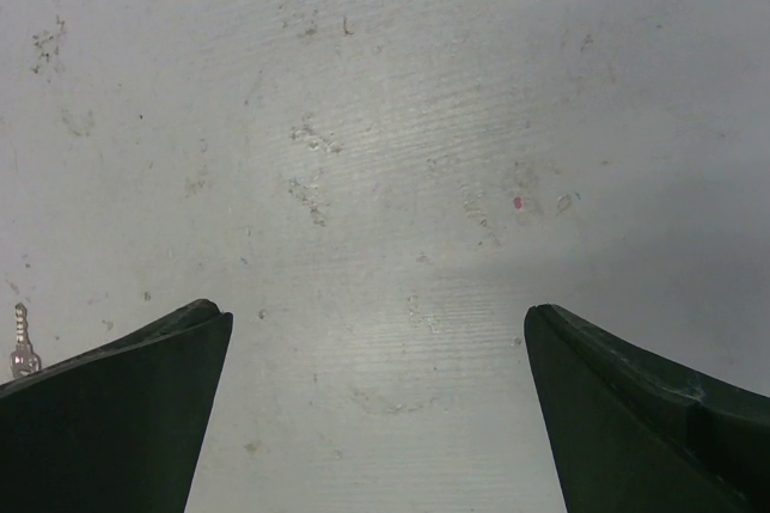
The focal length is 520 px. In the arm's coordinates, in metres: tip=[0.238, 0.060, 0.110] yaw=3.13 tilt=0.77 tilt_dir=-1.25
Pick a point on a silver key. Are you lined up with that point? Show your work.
Silver key: at (24, 356)
Going straight down, the gripper lands at: (445, 246)
Error right in the image ≈ -0.283 m
Error up in the image ≈ -0.089 m
Image right, in the arm's axes = (cos(yaw), sin(yaw)) = (cos(3.13), sin(3.13)) = (-1.000, 0.012)
Image up, in the arm's axes = (-sin(yaw), cos(yaw)) = (-0.012, -1.000)
Move = error right · image right + error up · image up = -0.283 · (-1.000, 0.012) + (-0.089) · (-0.012, -1.000) = (0.284, 0.086) m
Target = tip + move = (0.238, 0.060) + (0.284, 0.086) = (0.522, 0.146) m
Length of the move = √(0.284² + 0.086²) = 0.297 m
Lined up (within 0.02 m)? 0.297 ≥ 0.02, so no
